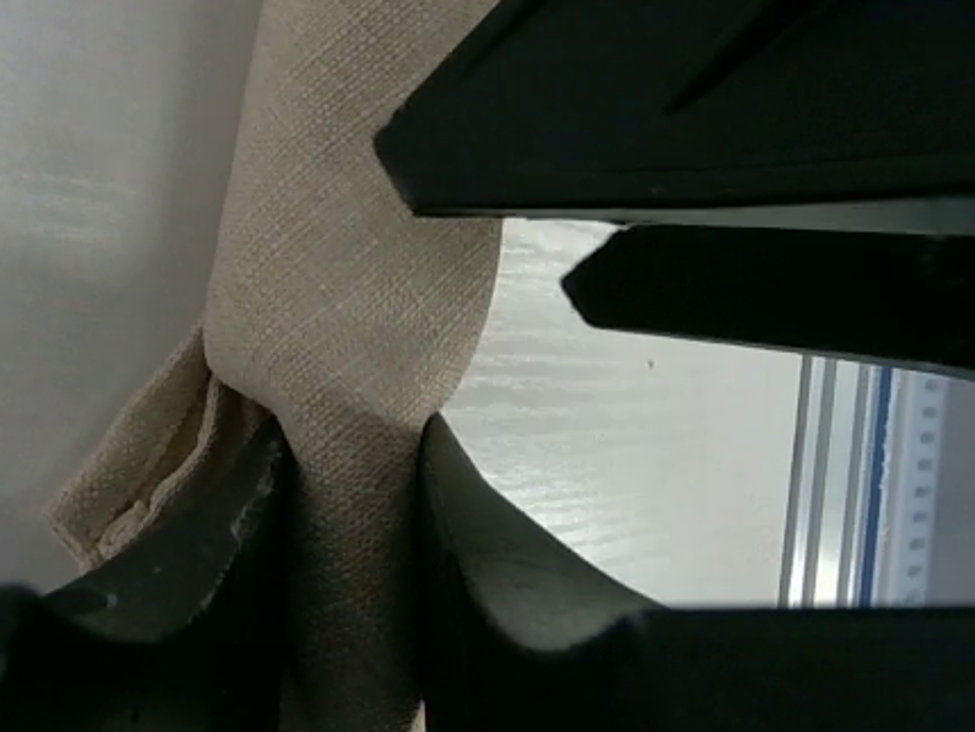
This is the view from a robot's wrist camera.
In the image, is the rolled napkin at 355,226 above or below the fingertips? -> Above.
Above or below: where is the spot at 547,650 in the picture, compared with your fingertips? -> Below.
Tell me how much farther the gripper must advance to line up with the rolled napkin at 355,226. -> About 8 millimeters.
